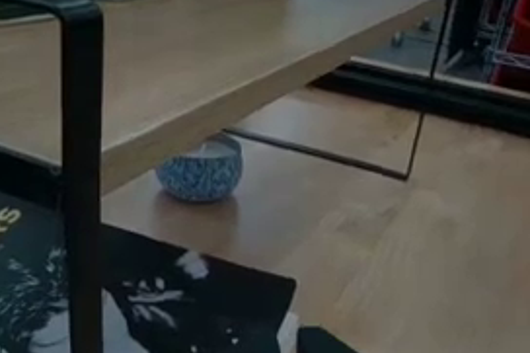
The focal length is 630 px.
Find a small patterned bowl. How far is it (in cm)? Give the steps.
Location: (197, 174)
Edge pixels: (170, 193), (240, 155)
Size in pixels = √((240 − 170)² + (193 − 155)²) = 80 px
Real size ≈ 5.7 cm
Depth = focal length × real size / size in pixels = 630 × 5.7 / 80 = 44.9 cm
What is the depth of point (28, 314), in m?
0.286
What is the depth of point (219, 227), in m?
0.419
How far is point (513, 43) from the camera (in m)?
1.799
